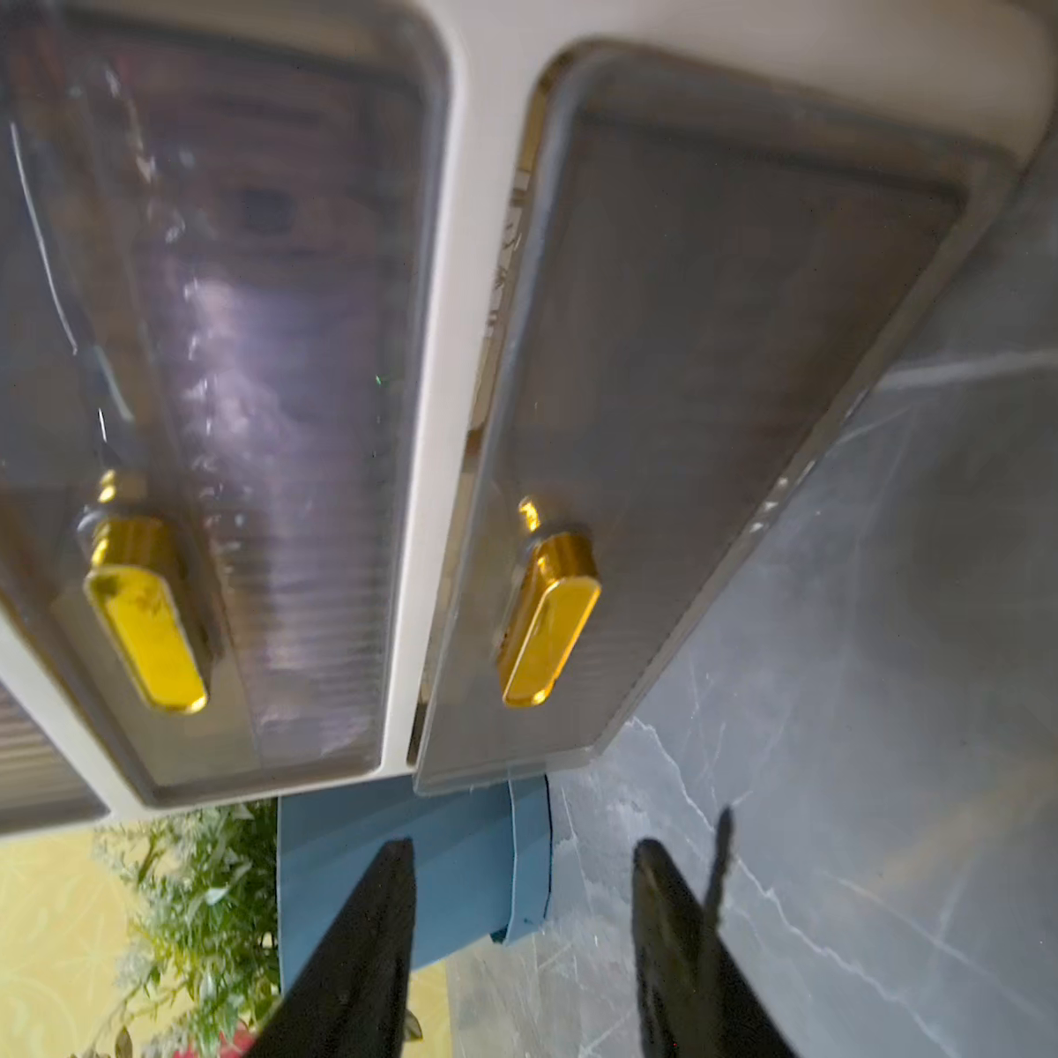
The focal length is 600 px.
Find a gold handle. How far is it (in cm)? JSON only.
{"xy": [132, 560], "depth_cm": 9.6}
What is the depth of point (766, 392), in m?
0.104
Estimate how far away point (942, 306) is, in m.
0.104
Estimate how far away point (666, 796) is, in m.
0.191
